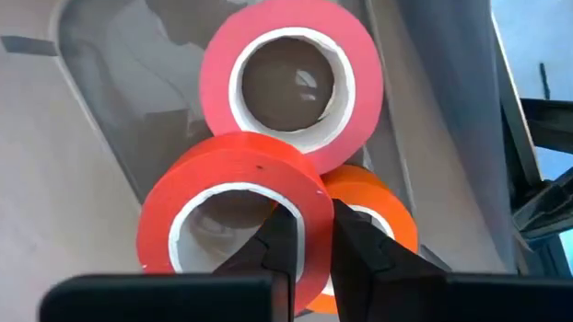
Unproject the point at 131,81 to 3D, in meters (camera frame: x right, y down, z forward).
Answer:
(-0.064, -0.033, 0.122)

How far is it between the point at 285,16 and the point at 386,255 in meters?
0.08

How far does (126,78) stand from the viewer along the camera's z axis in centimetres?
12.1

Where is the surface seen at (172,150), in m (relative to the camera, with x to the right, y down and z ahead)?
(-0.050, -0.005, 0.132)

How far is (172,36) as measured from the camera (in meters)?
0.12

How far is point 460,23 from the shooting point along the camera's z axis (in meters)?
0.12

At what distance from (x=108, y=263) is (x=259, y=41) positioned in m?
0.13

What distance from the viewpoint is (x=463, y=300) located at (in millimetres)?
36

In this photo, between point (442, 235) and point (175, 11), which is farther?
point (442, 235)

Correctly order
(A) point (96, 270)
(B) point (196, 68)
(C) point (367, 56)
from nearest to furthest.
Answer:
(C) point (367, 56) → (B) point (196, 68) → (A) point (96, 270)

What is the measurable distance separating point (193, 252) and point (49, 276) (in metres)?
0.10

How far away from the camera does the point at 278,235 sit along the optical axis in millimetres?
74

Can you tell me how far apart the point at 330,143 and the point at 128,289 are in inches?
3.31

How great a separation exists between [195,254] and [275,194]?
0.126ft

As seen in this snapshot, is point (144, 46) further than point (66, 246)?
No

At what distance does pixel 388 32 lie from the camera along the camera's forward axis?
4.90 inches

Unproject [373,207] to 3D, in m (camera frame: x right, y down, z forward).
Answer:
(0.034, 0.018, 0.116)

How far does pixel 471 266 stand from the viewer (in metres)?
0.16

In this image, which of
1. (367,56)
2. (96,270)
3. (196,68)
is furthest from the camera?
(96,270)

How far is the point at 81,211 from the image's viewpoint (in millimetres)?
135

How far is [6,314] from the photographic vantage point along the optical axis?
0.471ft

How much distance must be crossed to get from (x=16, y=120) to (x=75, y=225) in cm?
5.1

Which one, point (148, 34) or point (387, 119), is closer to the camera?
point (148, 34)
